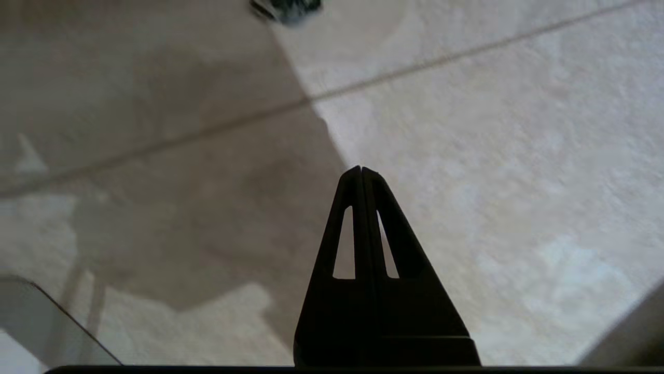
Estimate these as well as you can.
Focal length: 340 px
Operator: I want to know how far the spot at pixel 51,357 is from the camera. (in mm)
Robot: ~155 mm
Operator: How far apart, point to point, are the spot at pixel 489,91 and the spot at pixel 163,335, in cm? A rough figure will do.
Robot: ~23 cm
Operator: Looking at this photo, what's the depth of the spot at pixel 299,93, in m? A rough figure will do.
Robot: ~0.17 m
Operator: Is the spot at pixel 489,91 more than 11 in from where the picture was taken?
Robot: nope
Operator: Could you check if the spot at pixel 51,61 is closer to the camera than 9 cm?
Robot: nope
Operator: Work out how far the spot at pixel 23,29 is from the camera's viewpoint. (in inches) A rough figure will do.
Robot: ~6 in
